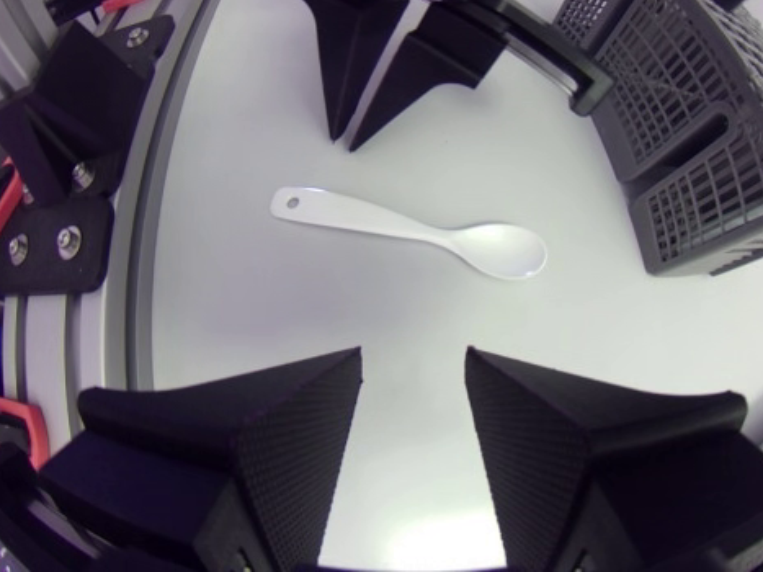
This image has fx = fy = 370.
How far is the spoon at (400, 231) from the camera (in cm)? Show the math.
Actual span ≈ 13.9 cm
Opposite edges: (269, 207), (546, 259)
Span in the image = √((546 − 269)² + (259 − 207)²) = 282 px
Depth = focal length × actual span / span in the image = 370 × 13.9 / 282 = 18.2 cm
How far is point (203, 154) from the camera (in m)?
0.169
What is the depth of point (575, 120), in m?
0.220
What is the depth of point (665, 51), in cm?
14.5
